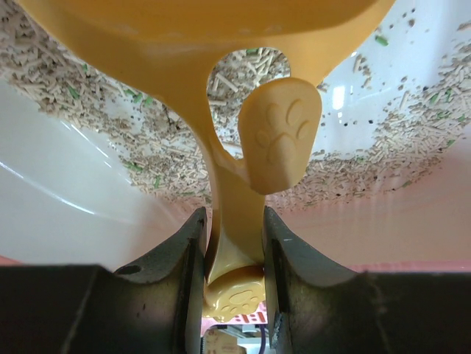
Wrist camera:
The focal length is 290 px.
Question: Going from the yellow scoop located at x=163, y=47 to the paw-print handle located at x=280, y=113, what are the camera-frame left/right, up/down and forward/back distances? A rough figure will do.
Answer: 31 mm right, then 16 mm down, then 4 mm forward

Question: The gripper's maximum opening is 9.4 mm. Is the paw-print handle located at x=280, y=113 too wide to go between the fingers? (yes/no)
Answer: Yes

